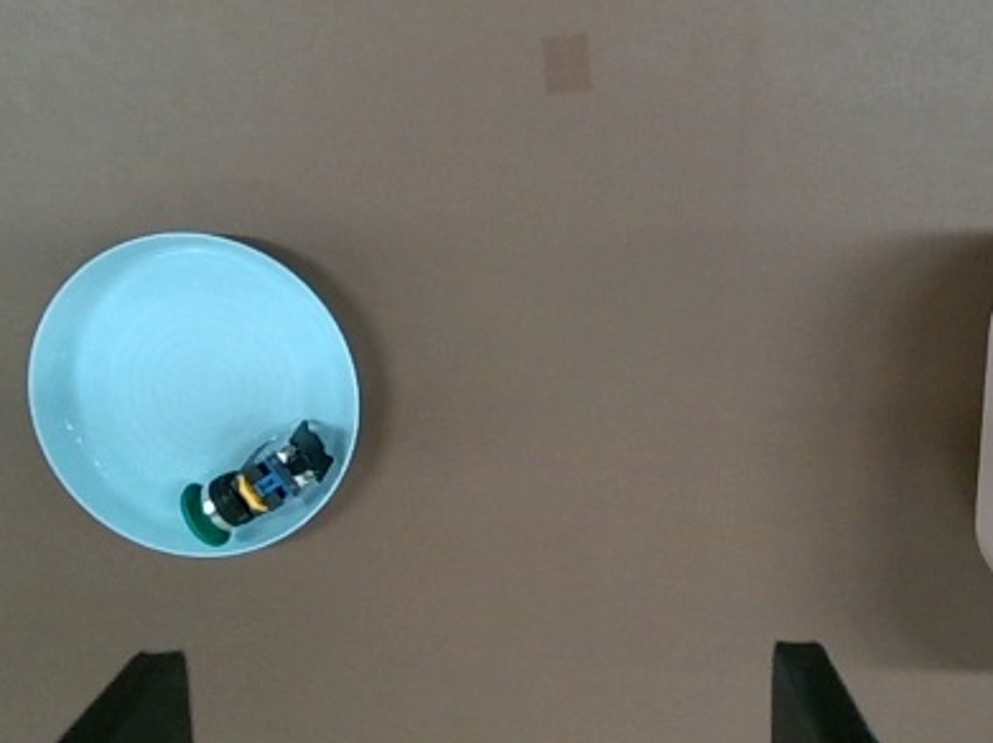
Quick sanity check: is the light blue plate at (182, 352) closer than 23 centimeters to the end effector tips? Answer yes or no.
no

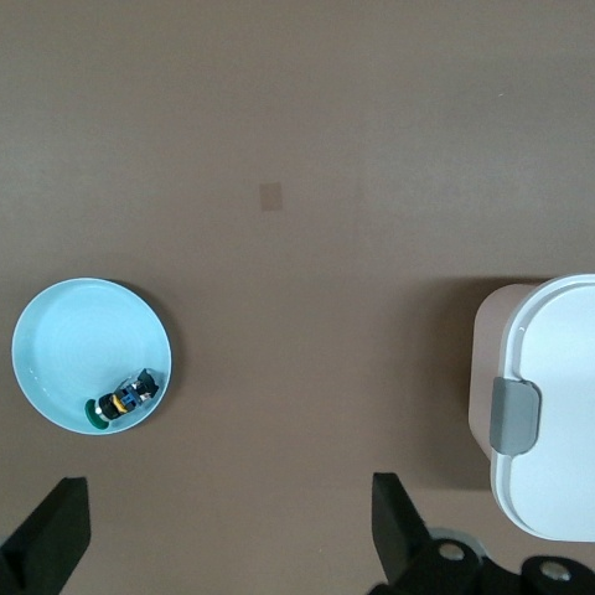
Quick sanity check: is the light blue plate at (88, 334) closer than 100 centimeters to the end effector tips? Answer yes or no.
yes

